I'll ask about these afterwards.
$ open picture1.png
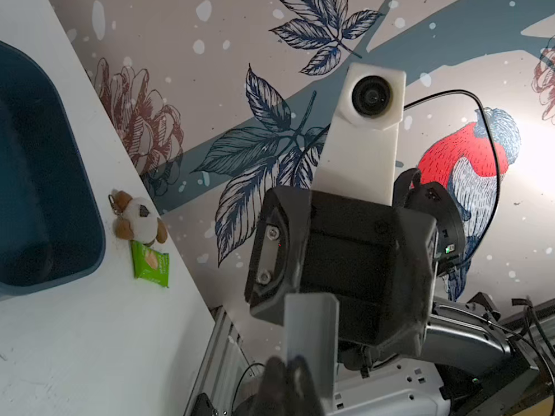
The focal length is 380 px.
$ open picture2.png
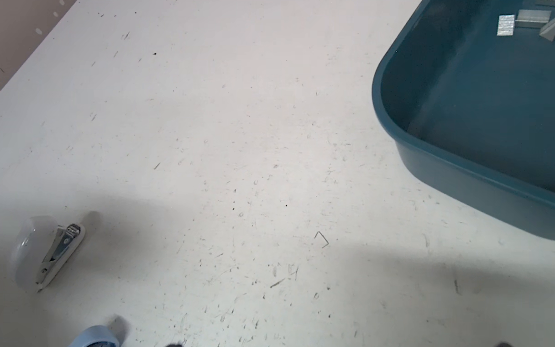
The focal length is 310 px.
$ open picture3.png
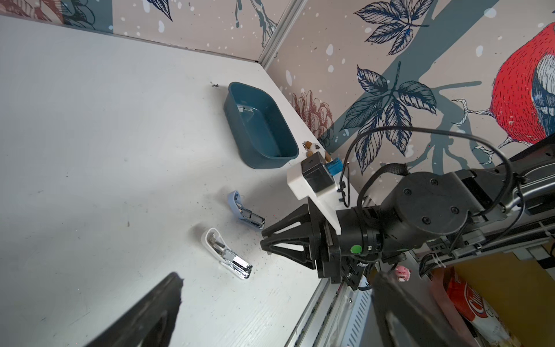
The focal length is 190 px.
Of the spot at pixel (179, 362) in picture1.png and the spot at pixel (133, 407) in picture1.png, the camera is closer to the spot at pixel (133, 407) in picture1.png.
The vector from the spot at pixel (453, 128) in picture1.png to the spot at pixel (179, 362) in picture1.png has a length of 584 mm.
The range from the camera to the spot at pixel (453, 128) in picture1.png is 668 mm.
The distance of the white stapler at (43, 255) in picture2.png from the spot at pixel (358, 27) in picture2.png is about 357 mm.
